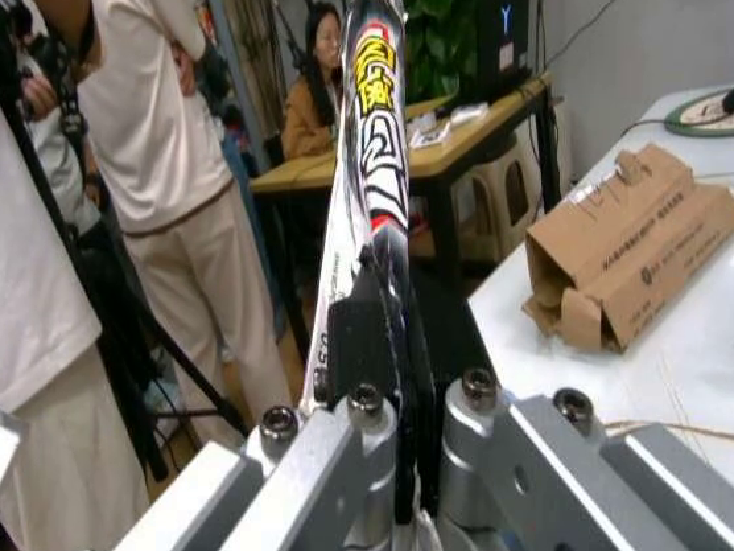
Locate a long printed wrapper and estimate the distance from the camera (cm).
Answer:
(374,160), 13.7 cm

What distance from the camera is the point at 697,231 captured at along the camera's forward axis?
41.4cm

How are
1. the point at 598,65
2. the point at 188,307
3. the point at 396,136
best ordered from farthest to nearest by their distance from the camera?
1. the point at 598,65
2. the point at 188,307
3. the point at 396,136

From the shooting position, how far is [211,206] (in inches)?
47.64

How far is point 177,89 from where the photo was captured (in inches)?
45.12

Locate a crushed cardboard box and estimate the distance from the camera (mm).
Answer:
[623, 245], 399 mm

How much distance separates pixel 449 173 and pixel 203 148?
69.5 centimetres

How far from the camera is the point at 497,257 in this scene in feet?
7.144

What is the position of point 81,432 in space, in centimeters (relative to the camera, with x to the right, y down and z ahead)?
(-45.4, 18.7, 64.8)

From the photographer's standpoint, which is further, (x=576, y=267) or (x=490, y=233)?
(x=490, y=233)

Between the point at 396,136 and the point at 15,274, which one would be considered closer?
the point at 396,136

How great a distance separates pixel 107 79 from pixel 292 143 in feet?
3.058

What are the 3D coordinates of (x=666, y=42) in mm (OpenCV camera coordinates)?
(1454, -848, 2161)

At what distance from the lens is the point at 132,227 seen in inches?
48.05

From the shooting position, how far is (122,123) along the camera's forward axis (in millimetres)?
1106

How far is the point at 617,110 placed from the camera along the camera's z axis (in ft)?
7.868

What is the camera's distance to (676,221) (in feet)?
1.369

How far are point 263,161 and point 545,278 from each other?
2212 mm

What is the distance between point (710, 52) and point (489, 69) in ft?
4.418
